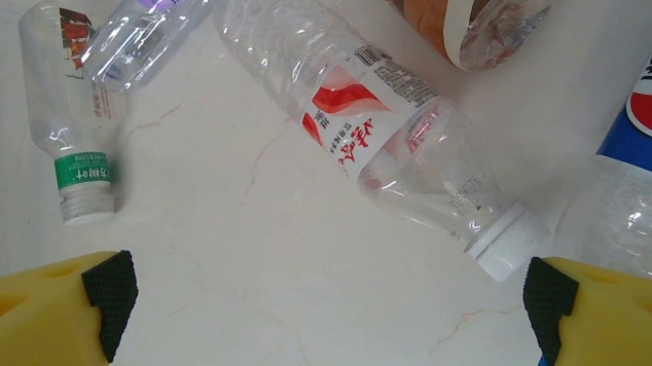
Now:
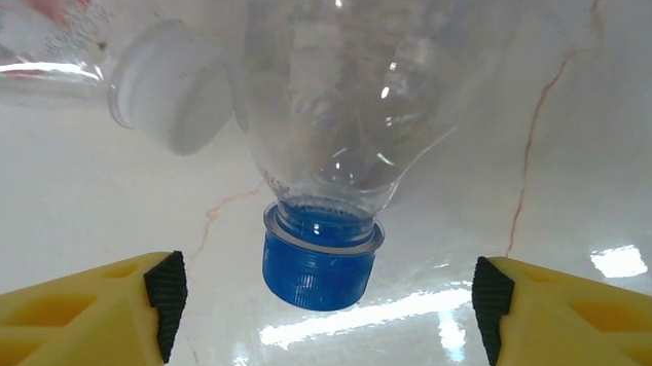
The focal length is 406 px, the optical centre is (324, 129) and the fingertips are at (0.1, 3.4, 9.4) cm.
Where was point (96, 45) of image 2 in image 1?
[476, 207]
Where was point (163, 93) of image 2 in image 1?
[516, 248]
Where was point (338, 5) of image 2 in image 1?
out of view
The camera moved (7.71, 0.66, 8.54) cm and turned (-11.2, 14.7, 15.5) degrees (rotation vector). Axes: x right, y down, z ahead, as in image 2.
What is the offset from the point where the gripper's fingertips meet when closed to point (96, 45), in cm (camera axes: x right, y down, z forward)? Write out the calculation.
Same point in image 1: (476, 207)
Lens distortion: small
Corrected for the turn = (476, 207) rotated by (11.2, -14.7, -15.5) degrees = (369, 98)
Parallax in x = 369 − 96 = 273 px
Pixels from centre = 369 − 324 = 45 px
Depth = (focal length × move right − pixels from centre × move ahead) / parallax = (406 × 7.71 − 45 × 8.54) / 273 = (3130.26 − 384.3) / 273 = 2745.96 / 273 = 10.1 cm
Right of the camera = (x − centre x) × depth / focal length = (96 − 324) × 10.1 / 406 = -5.7 cm
Down from the camera = (y − centre y) × depth / focal length = (45 − 129) × 10.1 / 406 = -2.1 cm
Offset = (right, down, depth) − fingertips = (-5.7, -2.1, 10.1) − (0.1, 3.4, 9.4) = (-5.8, -5.5, 0.7) cm
Between the fingers? no
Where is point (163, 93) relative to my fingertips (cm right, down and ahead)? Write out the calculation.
Same point in image 1: (516, 248)
Lens distortion: small
Corrected for the turn = (516, 248) rotated by (11.2, -14.7, -15.5) degrees = (409, 124)
Parallax in x = 409 − 163 = 246 px
Pixels from centre = 409 − 324 = 85 px
Depth = (focal length × move right − pixels from centre × move ahead) / parallax = (406 × 7.71 − 85 × 8.54) / 246 = (3130.26 − 725.9) / 246 = 2404.36 / 246 = 9.8 cm
Right of the camera = (x − centre x) × depth / focal length = (163 − 324) × 9.8 / 406 = -3.9 cm
Down from the camera = (y − centre y) × depth / focal length = (93 − 129) × 9.8 / 406 = -0.9 cm
Offset = (right, down, depth) − fingertips = (-3.9, -0.9, 9.8) − (0.1, 3.4, 9.4) = (-4.0, -4.3, 0.4) cm
Between the fingers? no
